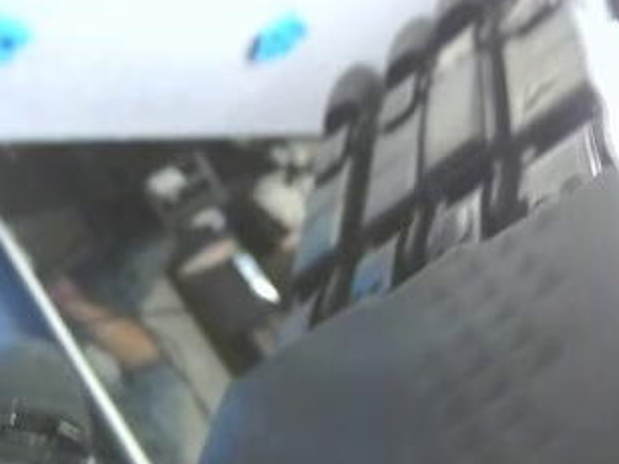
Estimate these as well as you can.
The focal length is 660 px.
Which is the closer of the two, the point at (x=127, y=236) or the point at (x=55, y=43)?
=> I'd say the point at (x=55, y=43).
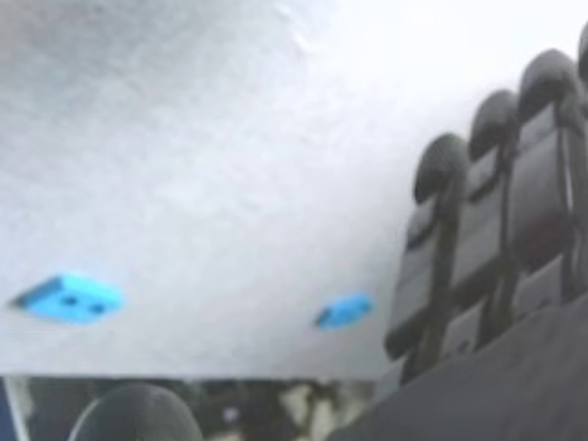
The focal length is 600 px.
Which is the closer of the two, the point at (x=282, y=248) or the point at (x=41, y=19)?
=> I'd say the point at (x=41, y=19).
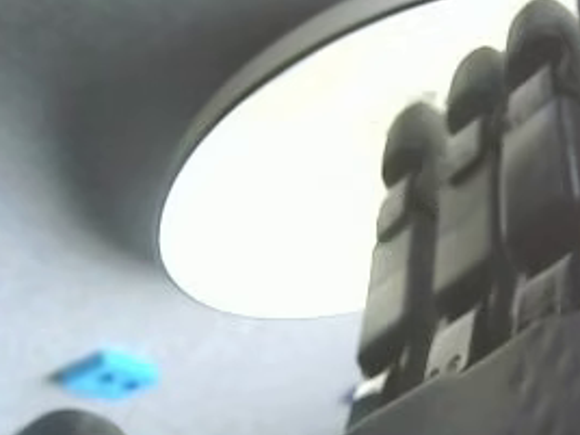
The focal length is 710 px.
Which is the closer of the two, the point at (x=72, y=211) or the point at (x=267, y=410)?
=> I'd say the point at (x=72, y=211).
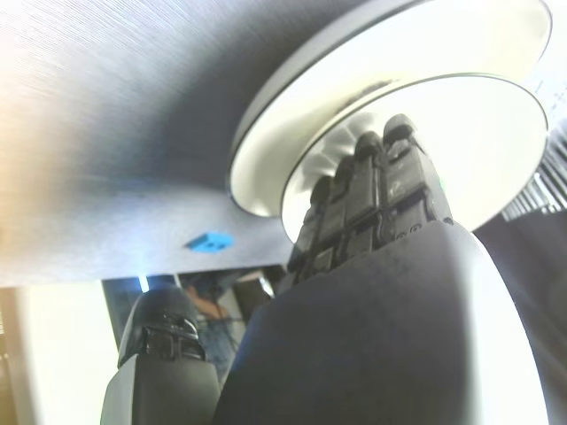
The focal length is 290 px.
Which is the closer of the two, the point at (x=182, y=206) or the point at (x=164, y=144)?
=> I'd say the point at (x=164, y=144).
